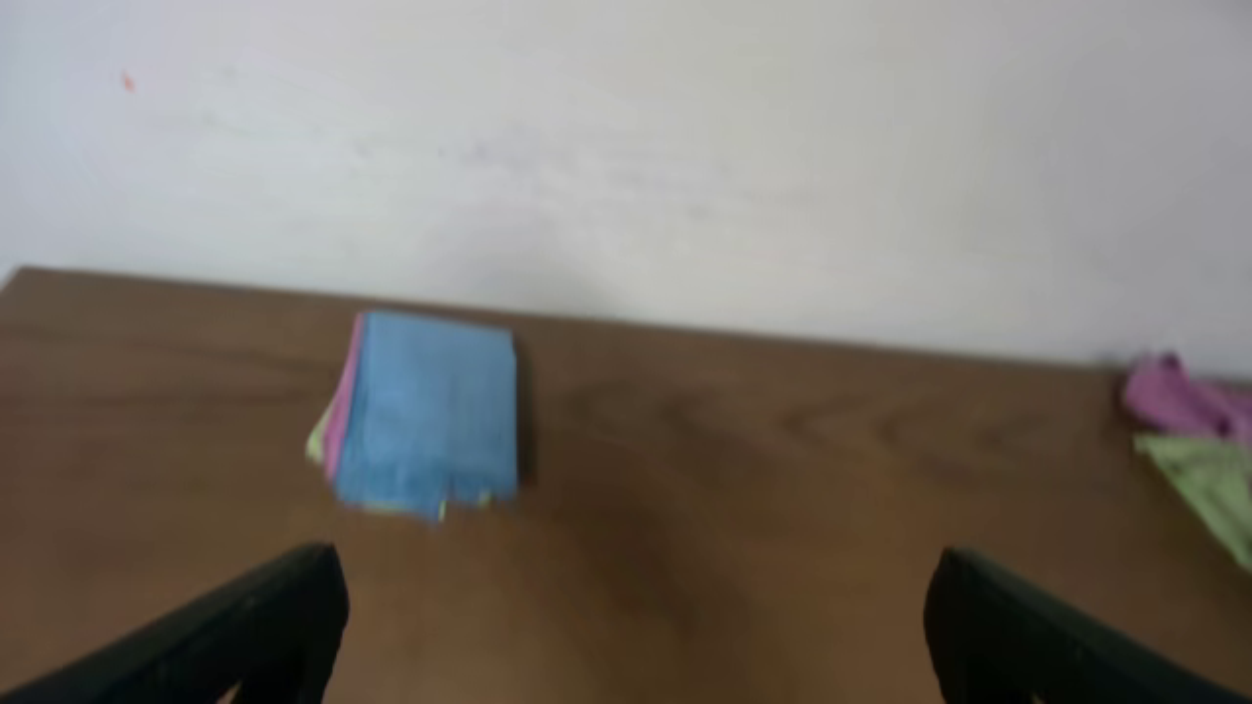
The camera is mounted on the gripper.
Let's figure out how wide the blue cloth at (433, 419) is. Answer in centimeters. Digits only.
11.3
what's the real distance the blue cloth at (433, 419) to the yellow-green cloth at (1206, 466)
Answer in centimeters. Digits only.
68.2
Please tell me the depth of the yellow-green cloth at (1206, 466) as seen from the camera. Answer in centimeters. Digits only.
57.9
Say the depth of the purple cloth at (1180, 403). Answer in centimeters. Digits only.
62.2
